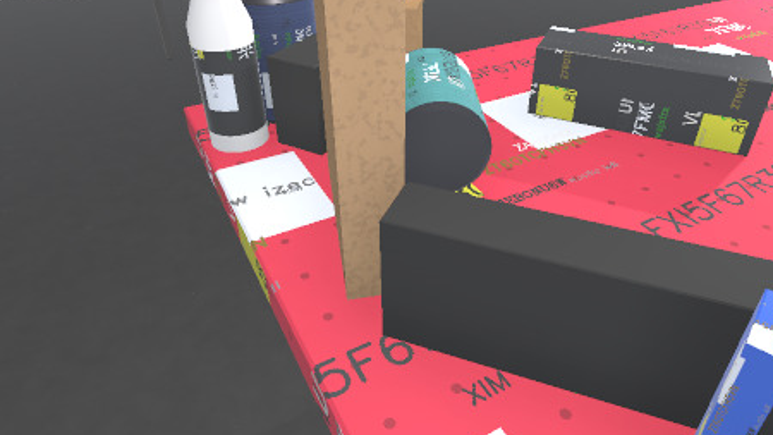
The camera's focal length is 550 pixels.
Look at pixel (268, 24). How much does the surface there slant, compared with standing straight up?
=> 0 degrees
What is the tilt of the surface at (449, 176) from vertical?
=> 0 degrees
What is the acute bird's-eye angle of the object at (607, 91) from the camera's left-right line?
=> 26 degrees
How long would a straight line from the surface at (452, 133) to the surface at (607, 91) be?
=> 179 millimeters
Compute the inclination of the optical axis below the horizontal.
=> 38 degrees
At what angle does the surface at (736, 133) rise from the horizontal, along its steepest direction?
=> 90 degrees
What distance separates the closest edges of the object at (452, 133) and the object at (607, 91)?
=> 64 millimeters
